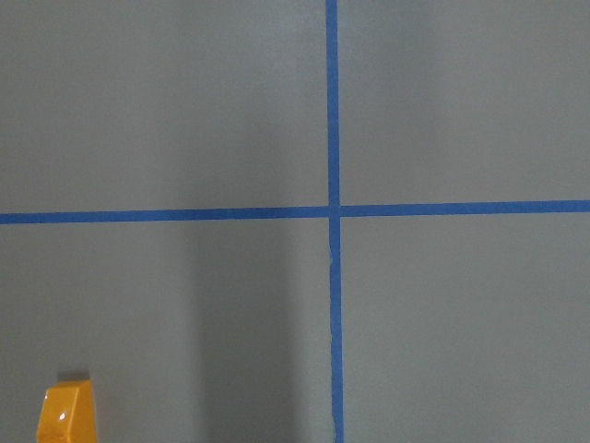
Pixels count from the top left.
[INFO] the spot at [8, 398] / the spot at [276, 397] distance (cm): 25.6
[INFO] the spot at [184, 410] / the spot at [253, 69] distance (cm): 31.2
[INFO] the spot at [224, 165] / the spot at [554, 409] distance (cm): 34.9
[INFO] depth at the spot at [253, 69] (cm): 38.1
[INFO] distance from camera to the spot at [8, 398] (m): 0.401
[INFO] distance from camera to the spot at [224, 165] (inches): 15.1
